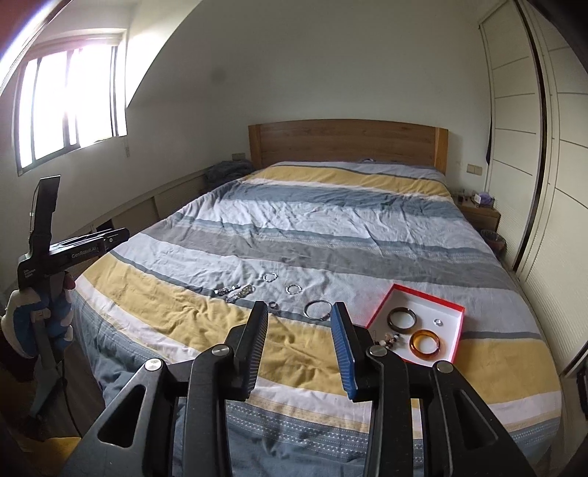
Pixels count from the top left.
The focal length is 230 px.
The photo places point (144, 414) at a depth of 3.9 centimeters.
The photo places point (413, 290) at a depth of 51.8 centimeters.
The photo places point (318, 261) at a depth of 73.0 centimeters.
The photo places point (383, 162) at a depth of 169.6 centimeters.
The photo places point (450, 148) at a depth of 156.3 centimeters.
The photo places point (211, 355) at a depth of 7.1 centimeters.
